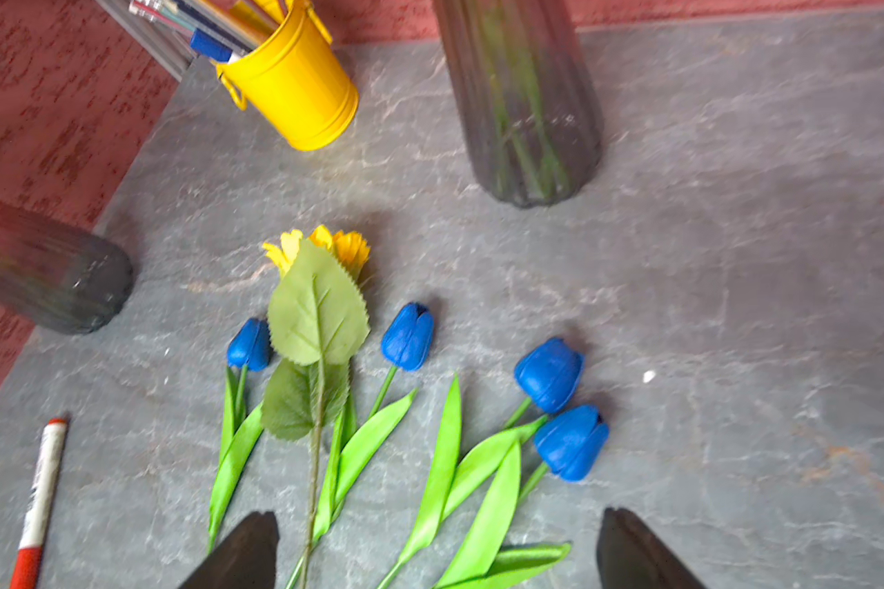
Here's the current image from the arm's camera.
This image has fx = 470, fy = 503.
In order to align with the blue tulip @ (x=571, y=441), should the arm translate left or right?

right

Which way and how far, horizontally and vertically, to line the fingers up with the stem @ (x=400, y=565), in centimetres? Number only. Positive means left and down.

[2.0, 19.1]

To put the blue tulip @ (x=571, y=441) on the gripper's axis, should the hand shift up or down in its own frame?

down

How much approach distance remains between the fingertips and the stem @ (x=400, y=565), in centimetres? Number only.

12.1

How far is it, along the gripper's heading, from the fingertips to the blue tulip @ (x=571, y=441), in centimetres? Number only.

13.2

